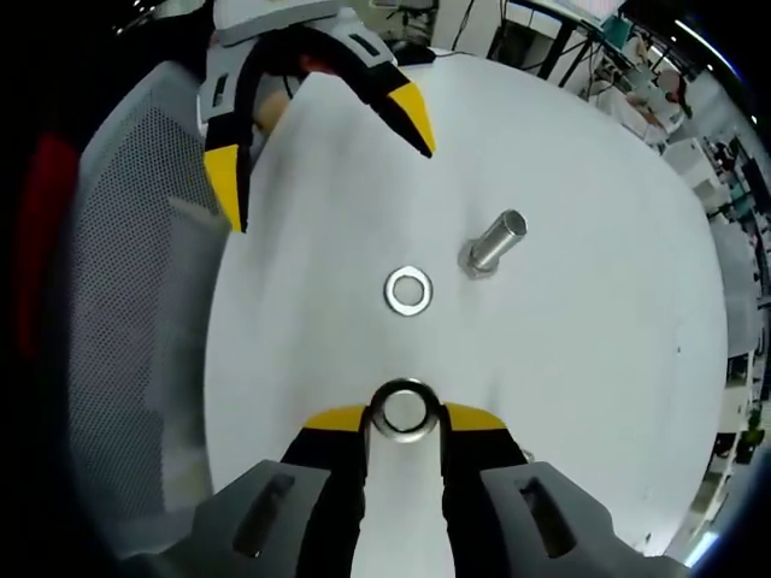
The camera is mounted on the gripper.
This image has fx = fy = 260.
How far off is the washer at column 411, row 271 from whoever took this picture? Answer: The camera is 188 mm from the washer at column 411, row 271.
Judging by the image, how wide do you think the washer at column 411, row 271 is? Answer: Roughly 34 mm.
